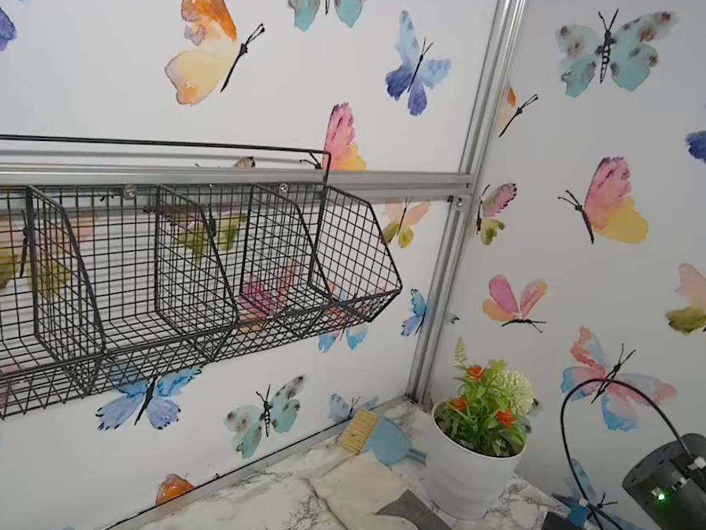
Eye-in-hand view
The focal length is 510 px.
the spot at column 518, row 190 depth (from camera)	87.0 centimeters
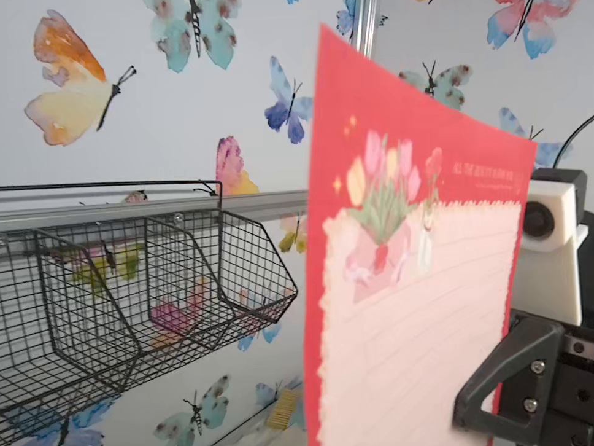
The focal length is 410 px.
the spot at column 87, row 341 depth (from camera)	51.9 centimeters
